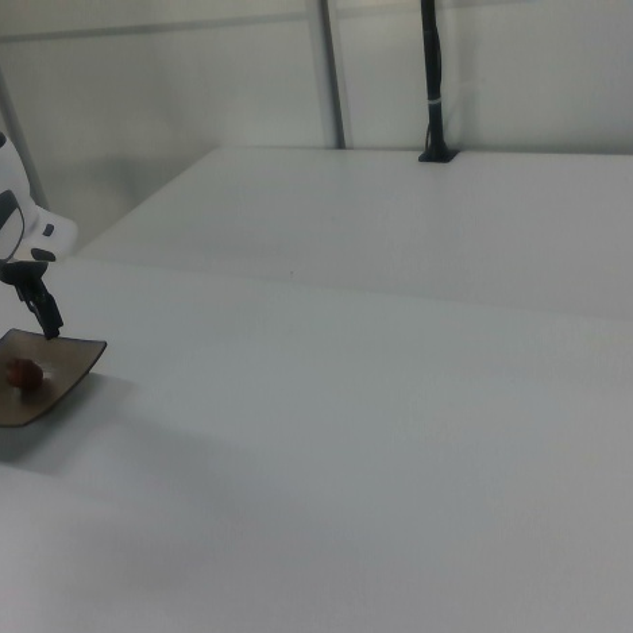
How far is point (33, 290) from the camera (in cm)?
117.4
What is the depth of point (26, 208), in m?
1.071
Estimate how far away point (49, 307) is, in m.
1.167
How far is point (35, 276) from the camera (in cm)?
115.7
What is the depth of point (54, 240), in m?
1.098
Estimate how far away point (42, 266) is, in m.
1.161
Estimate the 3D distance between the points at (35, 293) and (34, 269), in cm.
4.0
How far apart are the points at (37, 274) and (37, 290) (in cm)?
2.8
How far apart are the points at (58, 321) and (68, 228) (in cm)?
15.2
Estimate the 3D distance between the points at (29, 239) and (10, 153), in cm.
12.8
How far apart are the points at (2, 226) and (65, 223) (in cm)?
14.8
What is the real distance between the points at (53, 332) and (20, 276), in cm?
12.0
